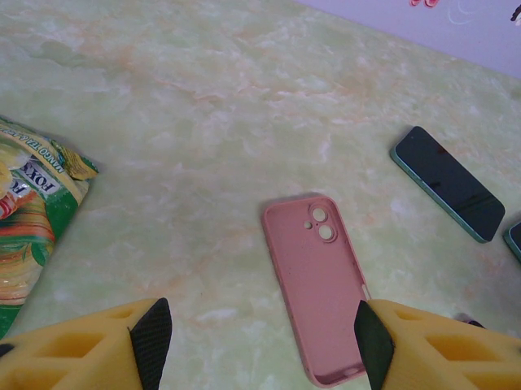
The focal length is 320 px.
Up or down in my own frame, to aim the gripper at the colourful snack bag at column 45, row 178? It's down in the gripper's frame.
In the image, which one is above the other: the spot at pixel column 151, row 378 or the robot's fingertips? In the image, the robot's fingertips are above the spot at pixel column 151, row 378.
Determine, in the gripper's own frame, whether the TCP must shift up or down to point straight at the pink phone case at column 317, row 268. Shift down.
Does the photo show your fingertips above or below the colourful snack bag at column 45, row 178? In the photo, the fingertips are below the colourful snack bag at column 45, row 178.
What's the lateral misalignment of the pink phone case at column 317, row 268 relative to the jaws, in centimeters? It comes to 4.6 centimetres right.
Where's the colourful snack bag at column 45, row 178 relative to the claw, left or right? That's left.
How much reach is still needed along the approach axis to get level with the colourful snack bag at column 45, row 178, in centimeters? About 12.8 centimetres along the axis.
